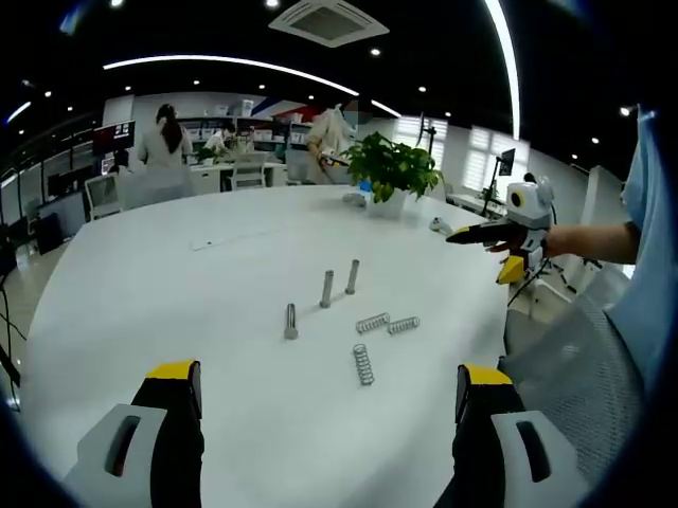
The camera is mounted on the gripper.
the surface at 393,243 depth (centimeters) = 60
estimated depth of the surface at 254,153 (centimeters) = 265
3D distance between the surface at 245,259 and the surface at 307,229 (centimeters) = 24
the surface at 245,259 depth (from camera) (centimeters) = 42
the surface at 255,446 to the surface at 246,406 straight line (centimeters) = 4
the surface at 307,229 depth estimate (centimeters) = 61
